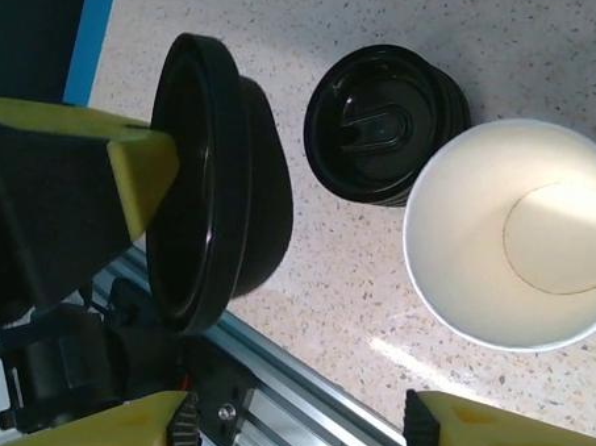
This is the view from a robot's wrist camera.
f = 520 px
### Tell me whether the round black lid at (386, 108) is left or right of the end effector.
right

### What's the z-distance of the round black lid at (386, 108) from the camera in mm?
about 302mm

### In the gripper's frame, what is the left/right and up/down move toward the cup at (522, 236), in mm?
128mm right and 62mm down

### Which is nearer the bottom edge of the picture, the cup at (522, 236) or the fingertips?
the fingertips

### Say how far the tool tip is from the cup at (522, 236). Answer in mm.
about 238mm

